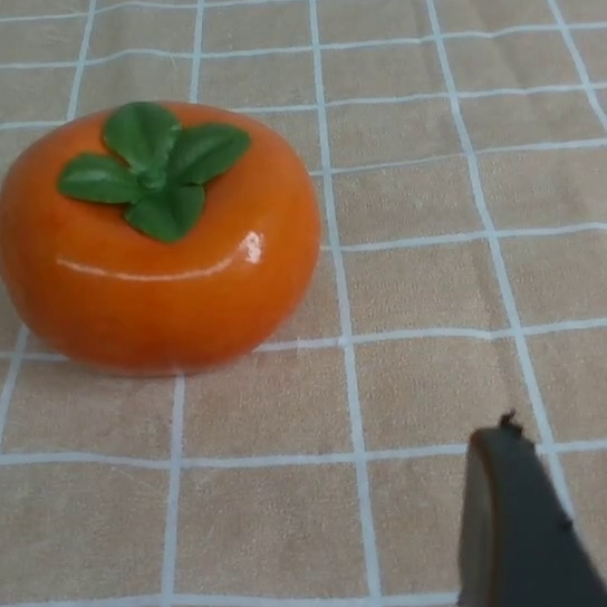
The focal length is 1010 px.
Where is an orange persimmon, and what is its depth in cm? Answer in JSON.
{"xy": [159, 211], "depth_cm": 25.1}
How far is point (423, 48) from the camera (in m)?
0.389
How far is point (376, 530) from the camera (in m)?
0.241
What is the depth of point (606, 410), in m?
0.259
